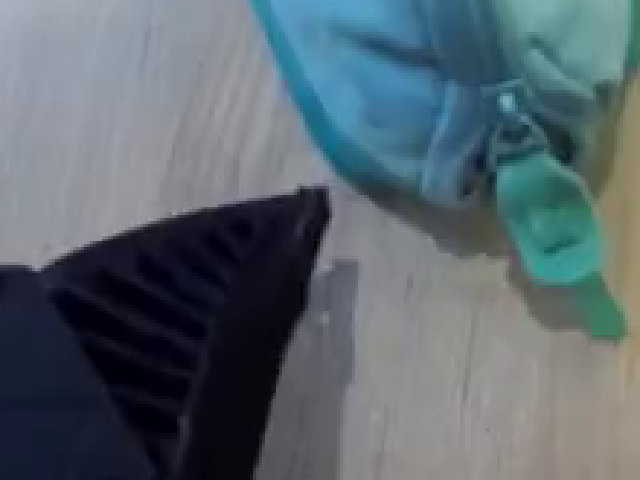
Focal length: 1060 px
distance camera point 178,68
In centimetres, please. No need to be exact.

Maybe 27 centimetres.

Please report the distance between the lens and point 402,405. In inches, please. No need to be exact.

9 inches.

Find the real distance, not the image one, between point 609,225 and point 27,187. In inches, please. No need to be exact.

Somewhere around 5 inches.

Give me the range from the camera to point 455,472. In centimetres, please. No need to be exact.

That's 23 centimetres.

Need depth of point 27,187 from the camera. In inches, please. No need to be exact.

Around 10 inches.

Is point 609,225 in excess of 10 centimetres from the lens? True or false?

true

